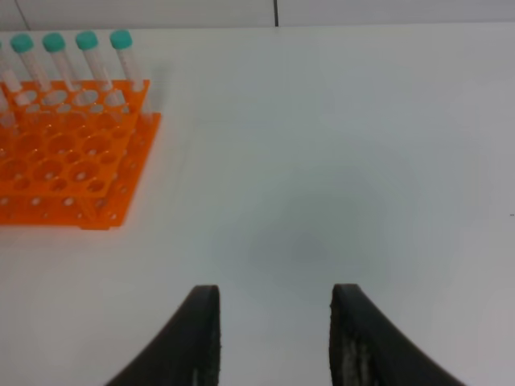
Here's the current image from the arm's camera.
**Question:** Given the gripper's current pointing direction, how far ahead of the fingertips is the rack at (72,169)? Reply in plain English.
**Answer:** 0.323 meters forward.

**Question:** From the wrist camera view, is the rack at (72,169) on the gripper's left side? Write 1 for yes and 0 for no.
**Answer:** 1

